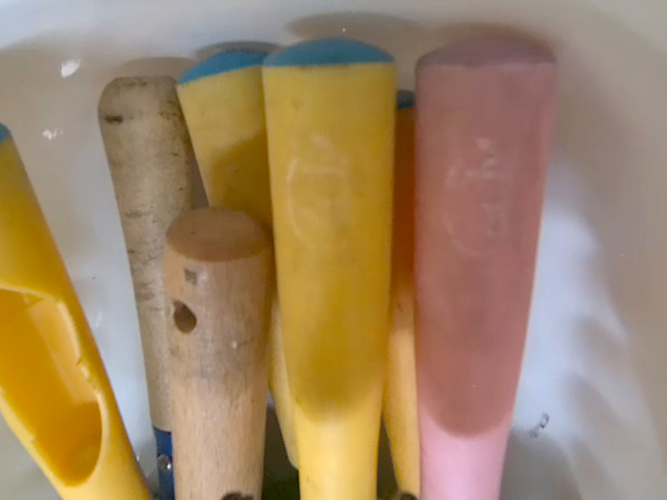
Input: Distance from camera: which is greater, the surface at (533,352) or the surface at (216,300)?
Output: The surface at (533,352).
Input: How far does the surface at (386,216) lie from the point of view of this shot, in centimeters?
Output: Approx. 10.2 cm.
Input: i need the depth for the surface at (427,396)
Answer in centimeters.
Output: Approx. 11.5 cm.
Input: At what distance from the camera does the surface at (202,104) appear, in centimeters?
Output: Approx. 11.0 cm.
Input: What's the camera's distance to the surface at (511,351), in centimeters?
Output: Approx. 11.2 cm.
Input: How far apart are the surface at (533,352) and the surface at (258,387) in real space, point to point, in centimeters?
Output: Approx. 7.7 cm.
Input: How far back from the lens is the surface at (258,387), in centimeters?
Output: Approx. 12.2 cm.
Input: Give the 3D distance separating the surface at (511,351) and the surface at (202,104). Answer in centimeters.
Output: Approx. 8.0 cm.
